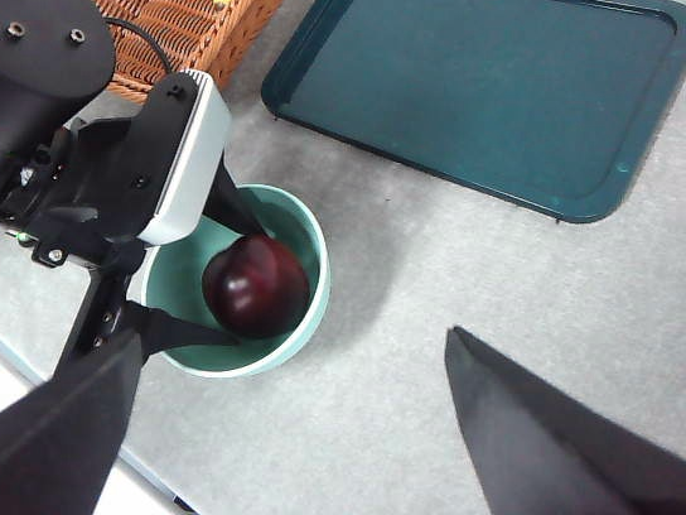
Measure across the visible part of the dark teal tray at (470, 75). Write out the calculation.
Real size ≈ 27.2 cm
Edges: (314, 2), (659, 126)
Size in pixels = √((659 − 314)² + (126 − 2)²) = 367 px
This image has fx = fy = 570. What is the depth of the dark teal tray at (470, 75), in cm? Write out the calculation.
Distance from the camera = focal length × real size ÷ size in pixels = 570 × 27.2 ÷ 367 = 42.2 cm
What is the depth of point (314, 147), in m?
0.421
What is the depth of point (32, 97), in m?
0.179
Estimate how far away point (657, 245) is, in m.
0.312
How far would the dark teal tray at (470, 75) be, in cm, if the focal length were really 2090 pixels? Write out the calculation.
Distance from the camera = focal length × real size ÷ size in pixels = 2090 × 27.2 ÷ 367 = 154.9 cm
